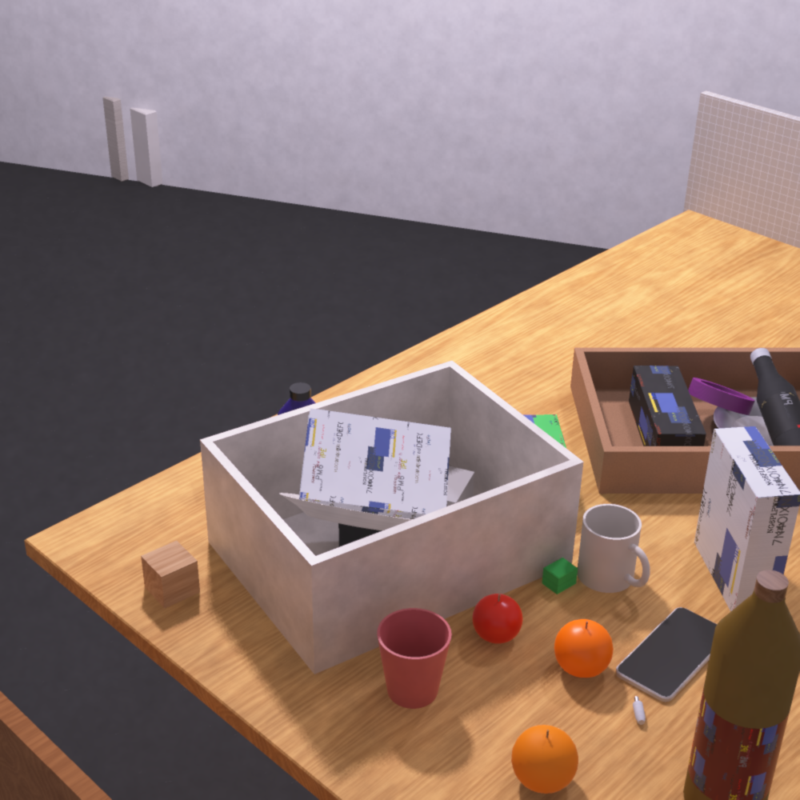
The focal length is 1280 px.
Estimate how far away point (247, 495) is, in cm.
157.7
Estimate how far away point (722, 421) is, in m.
2.014
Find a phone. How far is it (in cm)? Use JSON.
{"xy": [670, 655], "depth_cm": 157.6}
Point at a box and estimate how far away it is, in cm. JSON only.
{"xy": [664, 408], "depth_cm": 194.1}
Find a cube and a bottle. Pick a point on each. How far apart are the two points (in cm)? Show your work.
Cube: pixel (170, 574), depth ≈ 162.7 cm
Bottle: pixel (746, 697), depth ≈ 126.1 cm
Difference in the image plane ≈ 63.8 cm
Depth difference = 162.7 − 126.1 = 36.6 cm
Total distance = √(difference in the image plane² + depth difference²) = √(63.8² + 36.6²) = 73.6 cm
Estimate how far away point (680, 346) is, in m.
2.247
